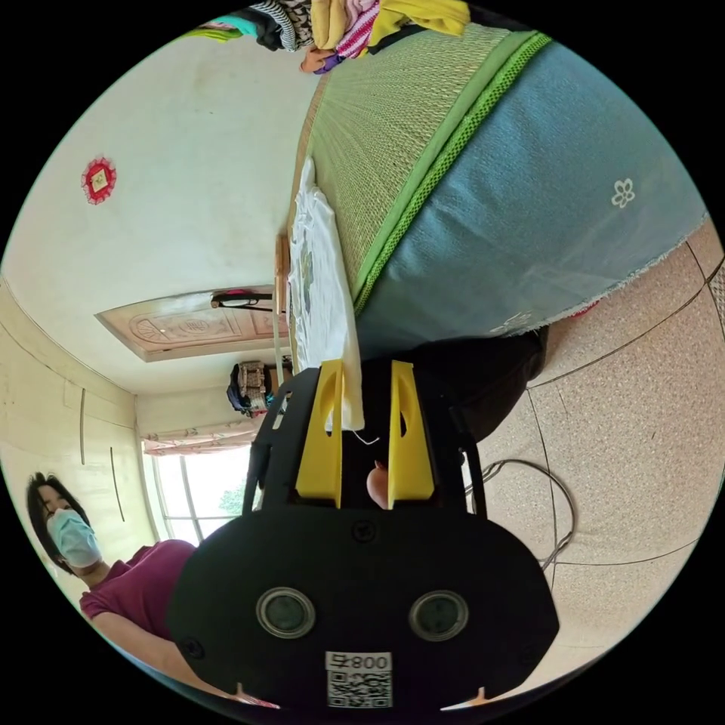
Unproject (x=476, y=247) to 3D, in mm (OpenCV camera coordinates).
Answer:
(65, -72, 104)

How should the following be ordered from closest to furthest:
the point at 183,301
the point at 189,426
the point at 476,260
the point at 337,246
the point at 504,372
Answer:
1. the point at 476,260
2. the point at 337,246
3. the point at 504,372
4. the point at 183,301
5. the point at 189,426

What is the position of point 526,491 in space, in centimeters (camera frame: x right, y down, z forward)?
(52.2, 39.7, 50.4)

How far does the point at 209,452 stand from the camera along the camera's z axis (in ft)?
7.906

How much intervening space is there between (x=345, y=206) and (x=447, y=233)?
160mm

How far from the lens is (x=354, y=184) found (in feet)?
0.560

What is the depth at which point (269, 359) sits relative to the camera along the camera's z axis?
2.429 meters

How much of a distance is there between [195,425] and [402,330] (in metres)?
3.506

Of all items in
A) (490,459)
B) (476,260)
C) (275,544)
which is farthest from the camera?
(490,459)

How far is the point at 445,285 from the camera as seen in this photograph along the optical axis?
13.9cm

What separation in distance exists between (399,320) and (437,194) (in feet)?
0.367

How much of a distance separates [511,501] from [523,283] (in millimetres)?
791

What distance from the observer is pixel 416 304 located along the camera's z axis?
16.3cm

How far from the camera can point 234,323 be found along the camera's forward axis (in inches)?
69.47

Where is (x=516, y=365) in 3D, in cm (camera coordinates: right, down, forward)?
(24.9, -0.7, 29.8)

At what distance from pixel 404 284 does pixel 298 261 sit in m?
0.622

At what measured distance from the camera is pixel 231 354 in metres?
2.108

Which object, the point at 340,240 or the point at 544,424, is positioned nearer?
the point at 340,240

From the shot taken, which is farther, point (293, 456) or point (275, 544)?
point (293, 456)

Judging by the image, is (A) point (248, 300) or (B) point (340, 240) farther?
(A) point (248, 300)

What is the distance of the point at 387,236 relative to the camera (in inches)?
4.75

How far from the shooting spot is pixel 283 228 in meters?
1.014
